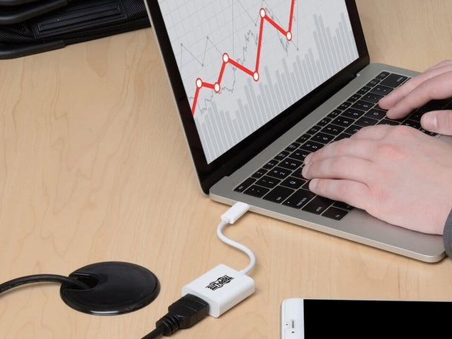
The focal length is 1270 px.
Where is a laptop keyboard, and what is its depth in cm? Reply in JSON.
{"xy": [330, 131], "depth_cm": 114.1}
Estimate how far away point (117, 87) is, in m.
1.25
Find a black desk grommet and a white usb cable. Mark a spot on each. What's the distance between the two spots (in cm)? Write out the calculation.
Black desk grommet: at (112, 288), depth ≈ 96.7 cm
White usb cable: at (223, 275), depth ≈ 96.8 cm
Gap in the image plane ≈ 8.6 cm
Depth gap = 96.8 - 96.7 = 0.1 cm
Total distance = sqrt(gap in the image plane^2 + depth gap^2) = sqrt(8.6^2 + 0.1^2) = 8.6 cm
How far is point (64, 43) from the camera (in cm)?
131.9
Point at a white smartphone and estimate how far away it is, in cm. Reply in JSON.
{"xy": [388, 330], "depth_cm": 91.6}
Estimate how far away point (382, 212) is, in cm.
100.2
